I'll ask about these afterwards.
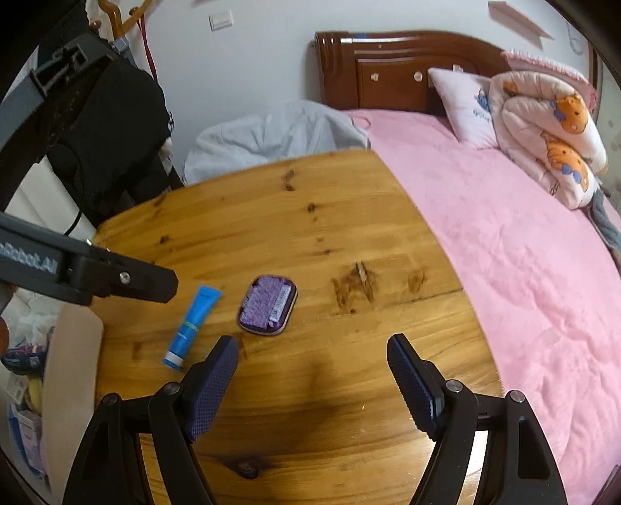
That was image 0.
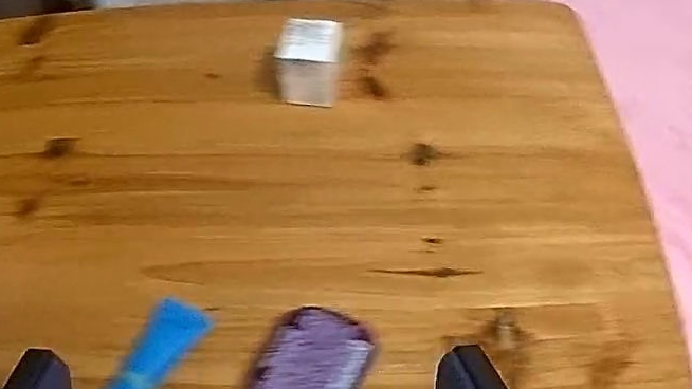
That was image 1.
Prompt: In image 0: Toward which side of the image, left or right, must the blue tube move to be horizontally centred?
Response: Right

